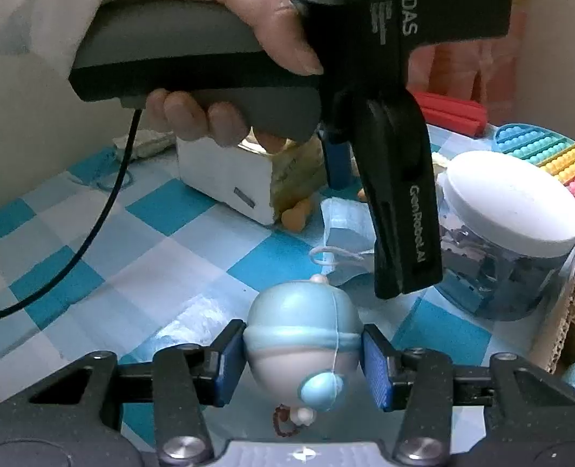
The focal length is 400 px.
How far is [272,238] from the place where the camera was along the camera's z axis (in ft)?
0.904

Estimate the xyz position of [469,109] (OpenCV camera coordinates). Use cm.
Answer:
(21.8, -15.0, 43.3)

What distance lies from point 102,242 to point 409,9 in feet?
0.787

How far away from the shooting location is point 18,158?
0.293m

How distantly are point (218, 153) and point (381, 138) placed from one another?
0.527ft

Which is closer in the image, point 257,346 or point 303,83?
point 257,346

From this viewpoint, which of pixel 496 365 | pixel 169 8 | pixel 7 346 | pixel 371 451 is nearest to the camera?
pixel 371 451

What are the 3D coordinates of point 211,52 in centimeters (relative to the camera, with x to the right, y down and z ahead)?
(-2.9, -6.7, 13.8)

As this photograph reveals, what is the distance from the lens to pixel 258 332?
13.3cm

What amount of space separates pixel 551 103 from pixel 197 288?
1082 millimetres

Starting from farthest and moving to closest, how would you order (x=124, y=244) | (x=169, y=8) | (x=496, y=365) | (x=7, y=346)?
(x=124, y=244), (x=7, y=346), (x=169, y=8), (x=496, y=365)

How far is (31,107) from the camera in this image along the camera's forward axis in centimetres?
28.4

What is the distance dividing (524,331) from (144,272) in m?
0.244

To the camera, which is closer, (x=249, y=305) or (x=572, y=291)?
(x=572, y=291)

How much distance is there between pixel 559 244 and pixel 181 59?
205 millimetres

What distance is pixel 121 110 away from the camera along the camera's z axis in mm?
371

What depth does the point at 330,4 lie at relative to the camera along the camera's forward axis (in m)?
0.113

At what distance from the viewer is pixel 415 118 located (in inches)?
5.27

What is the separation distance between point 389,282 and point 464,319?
78mm

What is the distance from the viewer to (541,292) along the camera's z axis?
210mm

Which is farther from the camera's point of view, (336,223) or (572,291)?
(336,223)

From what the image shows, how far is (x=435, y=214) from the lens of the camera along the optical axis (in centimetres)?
14.8

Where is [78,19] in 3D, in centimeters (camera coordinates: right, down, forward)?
(-8.1, -8.1, 12.3)
